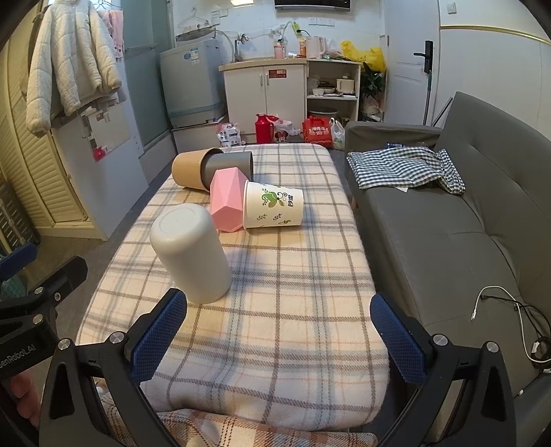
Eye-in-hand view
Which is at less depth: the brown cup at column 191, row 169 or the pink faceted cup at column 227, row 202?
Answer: pink faceted cup
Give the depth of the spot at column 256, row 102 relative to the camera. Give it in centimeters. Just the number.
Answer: 172.6
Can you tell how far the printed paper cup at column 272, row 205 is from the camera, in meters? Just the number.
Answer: 0.294
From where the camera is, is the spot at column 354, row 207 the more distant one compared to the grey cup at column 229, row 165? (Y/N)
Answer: Y
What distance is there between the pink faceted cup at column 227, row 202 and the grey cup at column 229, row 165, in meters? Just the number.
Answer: 0.102
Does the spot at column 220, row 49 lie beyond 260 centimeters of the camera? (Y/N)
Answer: N
